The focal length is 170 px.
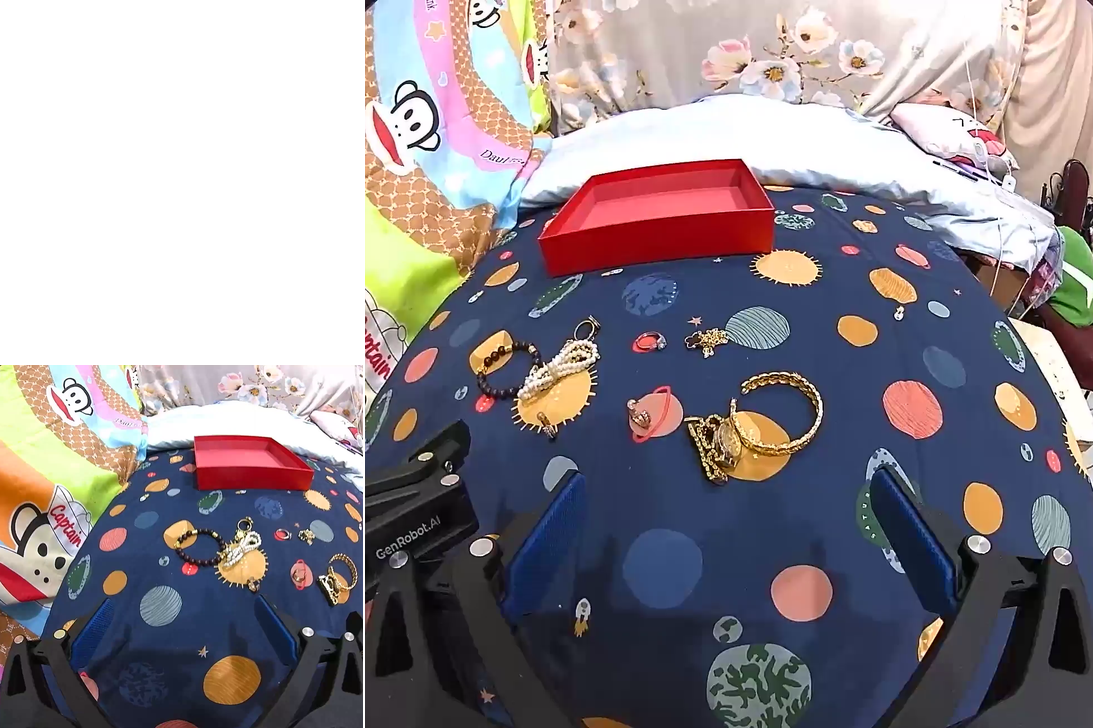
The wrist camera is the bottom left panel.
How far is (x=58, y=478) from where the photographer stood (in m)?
0.221

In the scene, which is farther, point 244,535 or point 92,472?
point 92,472

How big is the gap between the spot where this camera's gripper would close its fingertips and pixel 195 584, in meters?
0.063

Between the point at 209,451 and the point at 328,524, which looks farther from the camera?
the point at 209,451

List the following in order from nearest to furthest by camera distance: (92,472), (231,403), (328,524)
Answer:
(328,524), (92,472), (231,403)

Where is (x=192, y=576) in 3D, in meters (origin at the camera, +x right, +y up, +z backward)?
(0.013, -0.036, -0.198)

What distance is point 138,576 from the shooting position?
206 mm

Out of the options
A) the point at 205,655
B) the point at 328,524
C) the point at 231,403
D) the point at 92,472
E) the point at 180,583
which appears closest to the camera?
the point at 205,655

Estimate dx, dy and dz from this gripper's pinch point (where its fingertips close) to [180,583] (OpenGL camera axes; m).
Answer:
(-0.001, -0.007, -0.064)

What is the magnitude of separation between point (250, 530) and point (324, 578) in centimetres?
12.6

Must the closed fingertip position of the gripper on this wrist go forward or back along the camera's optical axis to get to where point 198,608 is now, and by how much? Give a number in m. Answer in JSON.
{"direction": "forward", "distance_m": 0.041}

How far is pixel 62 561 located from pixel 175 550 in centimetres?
18.9

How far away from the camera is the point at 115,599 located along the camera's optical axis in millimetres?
188

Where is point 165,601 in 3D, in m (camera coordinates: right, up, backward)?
(-0.017, -0.061, -0.181)

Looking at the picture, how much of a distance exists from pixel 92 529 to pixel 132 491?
12.3cm

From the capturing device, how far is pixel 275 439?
1.366 feet

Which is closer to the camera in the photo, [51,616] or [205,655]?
[205,655]

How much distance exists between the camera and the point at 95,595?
195 millimetres

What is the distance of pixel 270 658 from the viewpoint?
0.409ft

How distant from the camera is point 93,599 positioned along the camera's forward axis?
191 mm

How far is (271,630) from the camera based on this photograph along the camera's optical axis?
0.270 ft

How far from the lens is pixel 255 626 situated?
150 mm

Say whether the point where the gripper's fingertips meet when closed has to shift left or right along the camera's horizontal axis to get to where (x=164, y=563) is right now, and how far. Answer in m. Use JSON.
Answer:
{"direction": "left", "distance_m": 0.022}

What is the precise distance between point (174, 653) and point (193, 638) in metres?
0.024

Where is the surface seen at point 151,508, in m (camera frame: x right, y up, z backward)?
(-0.052, 0.065, -0.291)

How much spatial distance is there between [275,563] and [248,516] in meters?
0.089

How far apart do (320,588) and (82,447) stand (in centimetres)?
52.8
